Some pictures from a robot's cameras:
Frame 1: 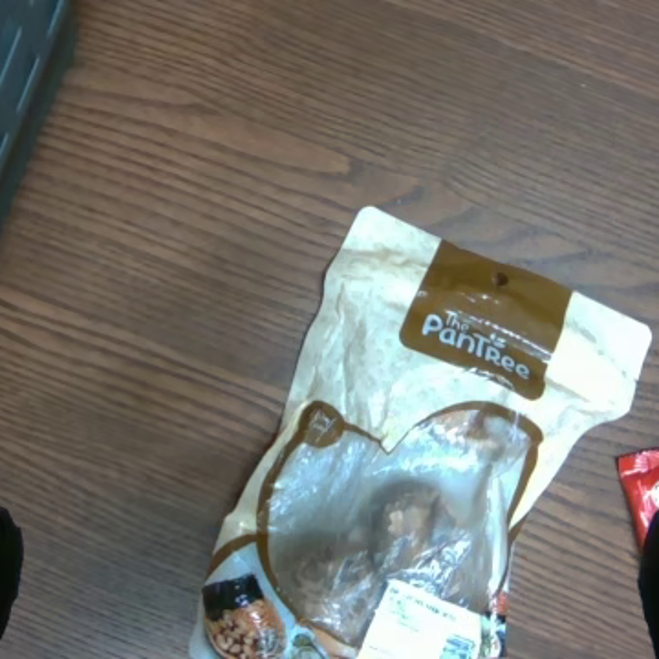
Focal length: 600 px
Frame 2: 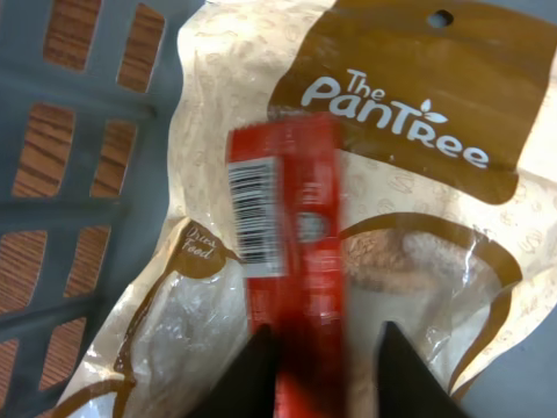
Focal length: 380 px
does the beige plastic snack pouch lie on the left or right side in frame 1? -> right
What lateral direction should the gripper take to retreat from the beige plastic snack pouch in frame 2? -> left
